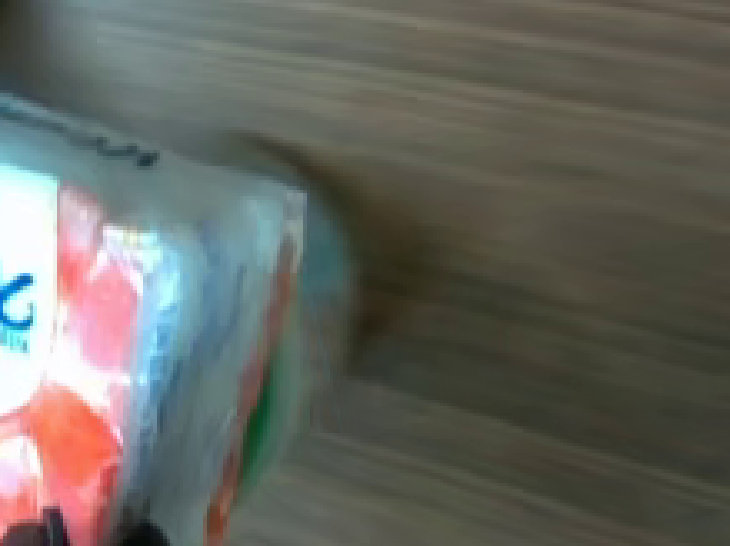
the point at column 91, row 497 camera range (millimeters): 87
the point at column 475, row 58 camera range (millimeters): 215
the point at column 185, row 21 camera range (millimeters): 224
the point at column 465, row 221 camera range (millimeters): 222
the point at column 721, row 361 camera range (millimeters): 219
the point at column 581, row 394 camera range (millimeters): 226
